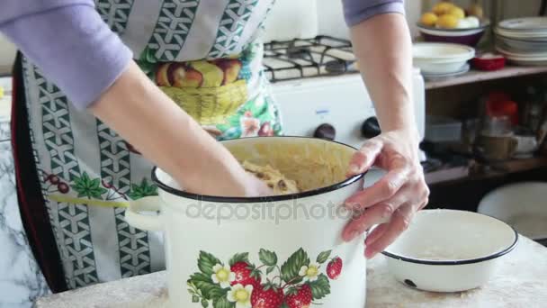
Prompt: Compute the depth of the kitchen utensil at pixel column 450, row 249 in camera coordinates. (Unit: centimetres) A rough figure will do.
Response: Depth: 135 centimetres.

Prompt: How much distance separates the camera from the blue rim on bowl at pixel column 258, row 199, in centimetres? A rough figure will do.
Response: It's 104 centimetres away.

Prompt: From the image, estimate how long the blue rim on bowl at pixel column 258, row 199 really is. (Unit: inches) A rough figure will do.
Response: About 9 inches.

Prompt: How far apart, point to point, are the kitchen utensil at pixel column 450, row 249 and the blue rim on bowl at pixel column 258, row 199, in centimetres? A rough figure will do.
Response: About 41 centimetres, straight-line.

